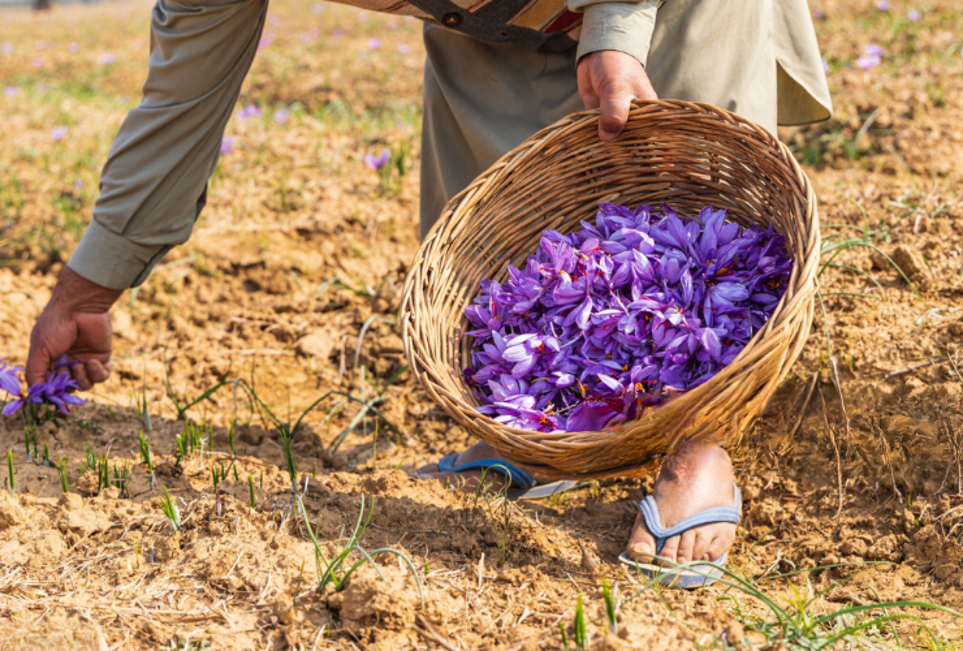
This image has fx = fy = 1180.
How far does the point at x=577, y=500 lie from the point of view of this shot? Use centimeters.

around 138.0 cm

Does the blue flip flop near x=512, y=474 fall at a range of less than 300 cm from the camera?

yes

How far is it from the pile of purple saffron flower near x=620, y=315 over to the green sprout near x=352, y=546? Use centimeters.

around 37.2 cm

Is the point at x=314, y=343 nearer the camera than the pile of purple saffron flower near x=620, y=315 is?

no

